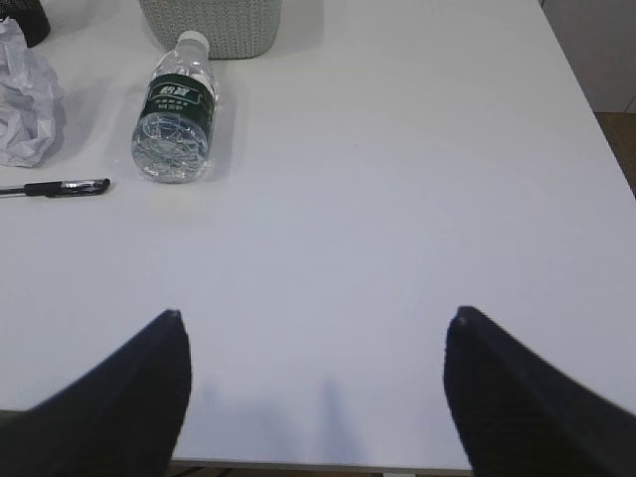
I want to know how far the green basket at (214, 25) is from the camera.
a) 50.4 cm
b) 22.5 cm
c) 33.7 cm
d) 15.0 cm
a) 50.4 cm
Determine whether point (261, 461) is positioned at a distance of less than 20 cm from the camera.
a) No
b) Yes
a) No
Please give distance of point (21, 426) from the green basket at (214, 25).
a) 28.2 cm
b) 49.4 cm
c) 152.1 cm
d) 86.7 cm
b) 49.4 cm
